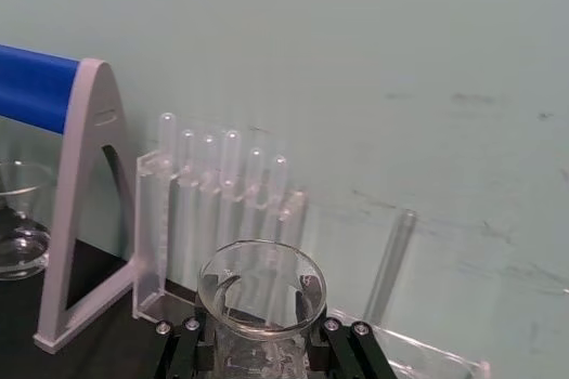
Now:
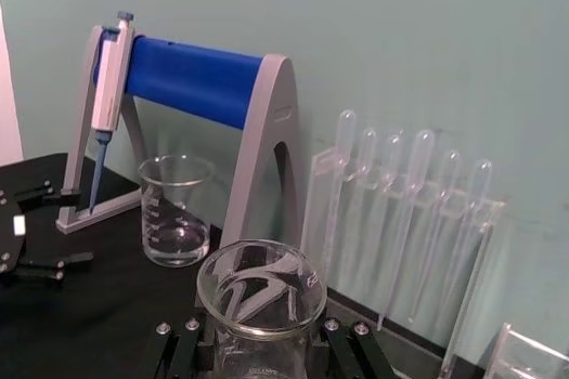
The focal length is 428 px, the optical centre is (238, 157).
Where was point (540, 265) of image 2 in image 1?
[339, 244]
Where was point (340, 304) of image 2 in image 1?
[182, 298]
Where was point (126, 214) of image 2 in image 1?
out of view
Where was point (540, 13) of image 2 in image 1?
[320, 25]
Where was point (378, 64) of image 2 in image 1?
[199, 68]
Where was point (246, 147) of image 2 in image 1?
[67, 152]
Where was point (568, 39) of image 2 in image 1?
[342, 48]
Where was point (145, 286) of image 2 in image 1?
out of view
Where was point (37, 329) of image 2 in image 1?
out of view
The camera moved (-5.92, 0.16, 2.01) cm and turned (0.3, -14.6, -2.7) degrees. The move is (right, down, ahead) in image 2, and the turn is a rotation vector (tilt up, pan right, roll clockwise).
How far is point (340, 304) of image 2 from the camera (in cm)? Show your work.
Same point in image 1: (182, 298)
Lens distortion: small
Without the rotation = (182, 298) rotated by (-0.3, 14.6, 2.7) degrees = (285, 300)
Parallax in x = 285 - 340 = -55 px
Pixels from centre = 285 - 238 = 47 px
Depth = (focal length × move right - pixels from centre × move ahead) / parallax = (428 × (-5.92) - 47 × 2.01) / (-55) = (-2533.76 - 94.47) / (-55) = -2628.23 / (-55) = 47.8 cm
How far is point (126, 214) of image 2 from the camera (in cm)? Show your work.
Same point in image 1: out of view, so can't triangulate
Estimated depth ≈ 63.8 cm
